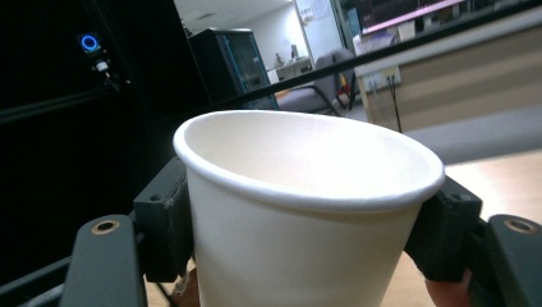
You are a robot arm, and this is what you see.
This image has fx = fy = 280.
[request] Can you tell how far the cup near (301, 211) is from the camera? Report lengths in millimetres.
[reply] 51 mm
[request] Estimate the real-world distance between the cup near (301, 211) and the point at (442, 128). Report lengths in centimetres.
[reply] 245.8 cm
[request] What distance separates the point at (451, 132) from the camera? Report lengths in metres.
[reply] 2.001 m
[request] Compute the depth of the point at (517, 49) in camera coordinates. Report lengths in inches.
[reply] 45.7 in
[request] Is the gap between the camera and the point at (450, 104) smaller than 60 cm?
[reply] no
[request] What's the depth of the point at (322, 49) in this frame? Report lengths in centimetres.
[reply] 464.9 cm
